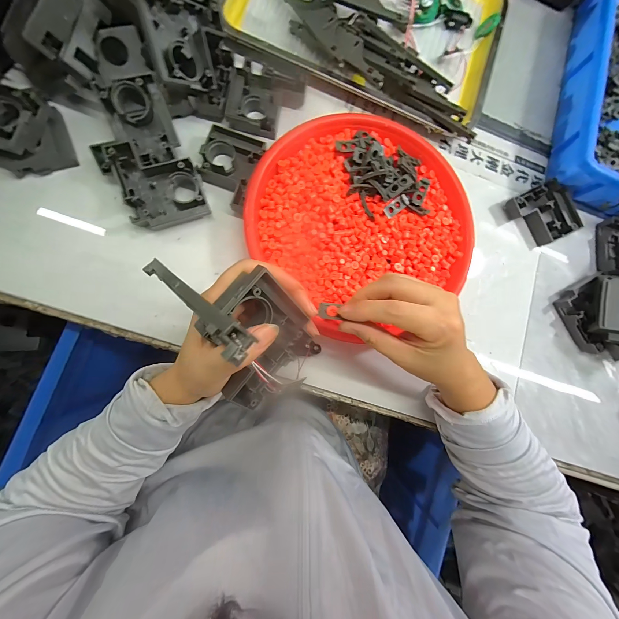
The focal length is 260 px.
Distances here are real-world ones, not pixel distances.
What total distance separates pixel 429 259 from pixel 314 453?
24.2 centimetres

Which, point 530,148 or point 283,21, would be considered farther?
point 530,148

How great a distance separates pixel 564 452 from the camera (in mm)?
325

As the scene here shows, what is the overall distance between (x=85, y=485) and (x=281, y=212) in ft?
0.976

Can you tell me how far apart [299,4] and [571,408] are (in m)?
0.601

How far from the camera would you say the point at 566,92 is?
374 mm

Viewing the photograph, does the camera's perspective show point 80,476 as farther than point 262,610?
Yes

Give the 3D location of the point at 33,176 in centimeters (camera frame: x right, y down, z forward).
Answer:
(-28.4, -13.7, 26.9)

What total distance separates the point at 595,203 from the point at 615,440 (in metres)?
0.321

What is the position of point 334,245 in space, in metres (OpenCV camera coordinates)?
(0.028, -0.069, 0.284)

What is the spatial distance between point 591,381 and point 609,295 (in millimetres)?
118

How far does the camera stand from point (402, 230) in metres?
0.298

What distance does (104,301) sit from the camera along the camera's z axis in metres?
0.264

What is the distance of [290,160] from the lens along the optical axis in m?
0.290

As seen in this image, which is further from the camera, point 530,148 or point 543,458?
point 530,148

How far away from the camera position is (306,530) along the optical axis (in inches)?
7.70

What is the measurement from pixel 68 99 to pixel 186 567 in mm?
446

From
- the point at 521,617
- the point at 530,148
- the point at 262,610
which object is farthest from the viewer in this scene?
the point at 530,148

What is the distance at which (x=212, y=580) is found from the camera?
0.515 ft

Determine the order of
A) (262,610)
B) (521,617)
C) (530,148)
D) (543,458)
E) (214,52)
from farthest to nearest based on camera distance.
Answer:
(530,148), (214,52), (543,458), (521,617), (262,610)

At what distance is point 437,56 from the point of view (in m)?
0.356

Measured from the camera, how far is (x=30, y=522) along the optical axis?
0.198 m

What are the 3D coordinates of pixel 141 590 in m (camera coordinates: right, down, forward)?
(-0.093, 0.155, 0.144)
